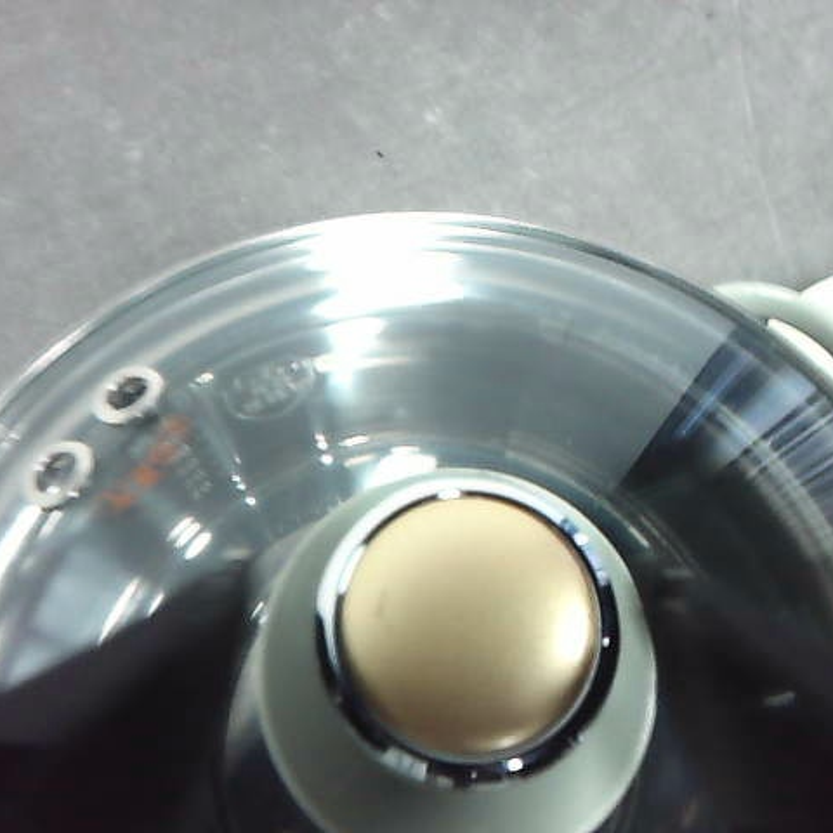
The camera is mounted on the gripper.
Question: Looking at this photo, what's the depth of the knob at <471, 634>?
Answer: Roughly 8.0 cm.

